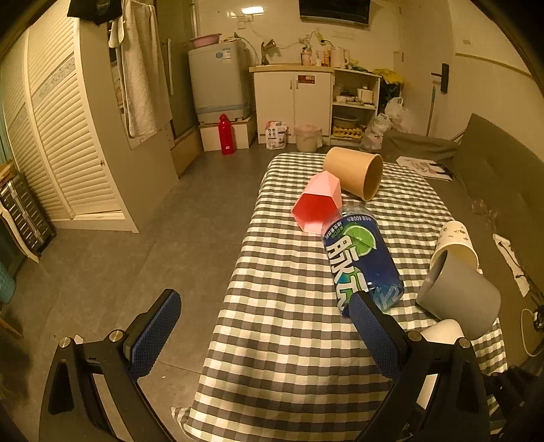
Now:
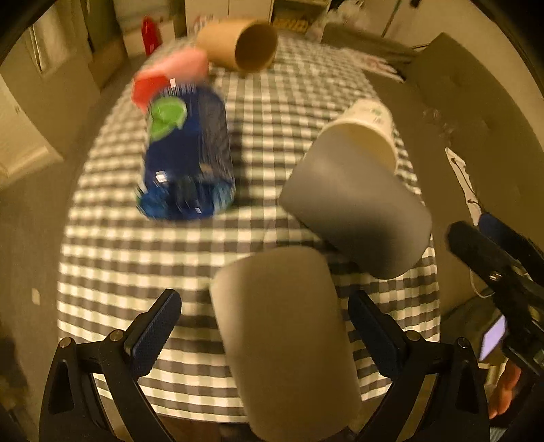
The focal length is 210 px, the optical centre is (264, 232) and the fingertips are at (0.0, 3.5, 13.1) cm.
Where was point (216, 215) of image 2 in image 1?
[383, 312]
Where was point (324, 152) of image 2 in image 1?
[449, 267]
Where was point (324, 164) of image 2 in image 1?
[453, 278]
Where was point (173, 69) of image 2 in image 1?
[333, 197]
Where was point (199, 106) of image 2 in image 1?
[377, 232]
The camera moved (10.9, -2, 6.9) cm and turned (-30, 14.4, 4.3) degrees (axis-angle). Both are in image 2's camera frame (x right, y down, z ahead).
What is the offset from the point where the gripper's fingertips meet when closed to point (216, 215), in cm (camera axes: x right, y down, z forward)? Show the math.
In image 1: (383, 312)
Lens distortion: too large to triangulate
Estimated depth ≈ 16.3 cm
Right of the camera = (x − centre x) × depth ÷ focal length = (216 − 264) × 16.3 ÷ 210 = -3.7 cm
Down from the camera = (y − centre y) × depth ÷ focal length = (215 − 232) × 16.3 ÷ 210 = -1.3 cm
From the fingertips = (right, down, depth) − fingertips = (-3.7, -1.3, 16.3) − (0.0, 3.5, 13.1) = (-3.7, -4.8, 3.2) cm
Between the fingers? no
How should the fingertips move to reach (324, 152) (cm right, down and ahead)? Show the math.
In image 1: (449, 267)
Lens distortion: too large to triangulate
Estimated depth ≈ 11.2 cm
Right of the camera ≈ 3.5 cm
Down from the camera ≈ -4.7 cm
From the fingertips = (right, down, depth) − fingertips = (3.5, -4.7, 11.2) − (0.0, 3.5, 13.1) = (3.5, -8.2, -1.9) cm
Between the fingers? no
